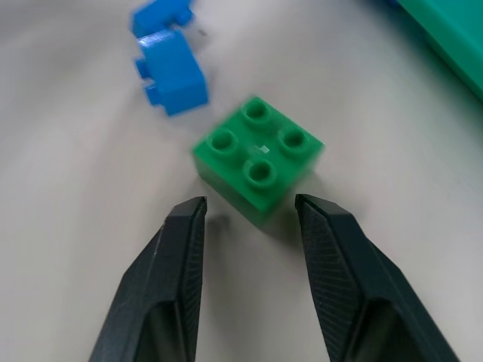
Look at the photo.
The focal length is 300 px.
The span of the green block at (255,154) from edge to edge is 3.0 cm.
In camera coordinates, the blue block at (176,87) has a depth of 11.3 cm.
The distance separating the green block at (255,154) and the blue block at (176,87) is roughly 4.4 cm.
